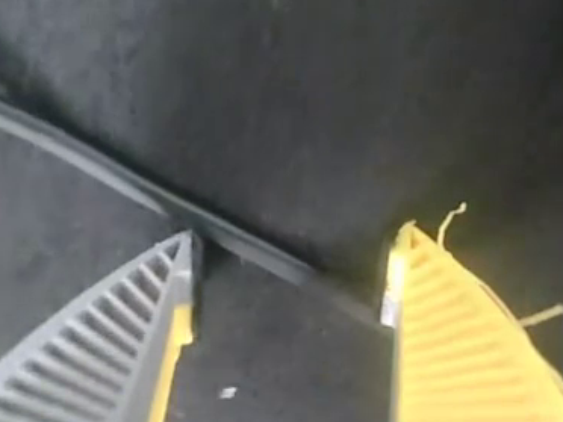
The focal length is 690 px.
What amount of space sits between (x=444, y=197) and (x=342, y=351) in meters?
0.043

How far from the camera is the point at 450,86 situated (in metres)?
0.113

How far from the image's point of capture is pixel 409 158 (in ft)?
0.398

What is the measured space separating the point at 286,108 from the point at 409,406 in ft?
0.167

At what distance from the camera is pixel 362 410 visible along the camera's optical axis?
0.532 ft

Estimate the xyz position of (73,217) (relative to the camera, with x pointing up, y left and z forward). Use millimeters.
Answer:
(-1, 38, 126)

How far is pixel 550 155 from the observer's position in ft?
0.397

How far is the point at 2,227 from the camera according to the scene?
0.127 metres

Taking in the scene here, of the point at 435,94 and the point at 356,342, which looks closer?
the point at 435,94

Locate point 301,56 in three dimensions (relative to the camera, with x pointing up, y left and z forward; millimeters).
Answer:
(25, -3, 109)

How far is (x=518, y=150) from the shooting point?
120 millimetres

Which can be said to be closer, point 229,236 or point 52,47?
point 52,47

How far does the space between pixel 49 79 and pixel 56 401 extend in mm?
51

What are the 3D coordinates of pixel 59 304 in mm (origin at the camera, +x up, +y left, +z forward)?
(-19, 44, 139)

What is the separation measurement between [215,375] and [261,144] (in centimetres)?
6.0

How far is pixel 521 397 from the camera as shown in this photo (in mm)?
89

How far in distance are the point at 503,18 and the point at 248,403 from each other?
0.100 meters

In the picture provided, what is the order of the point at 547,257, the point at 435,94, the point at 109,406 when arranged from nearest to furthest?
the point at 109,406, the point at 435,94, the point at 547,257

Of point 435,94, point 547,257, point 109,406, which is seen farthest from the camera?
point 547,257

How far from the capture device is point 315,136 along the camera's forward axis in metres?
0.118

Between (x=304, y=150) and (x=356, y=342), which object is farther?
(x=356, y=342)

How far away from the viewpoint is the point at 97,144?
0.117 metres

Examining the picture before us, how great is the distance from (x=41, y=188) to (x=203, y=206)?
0.029 metres
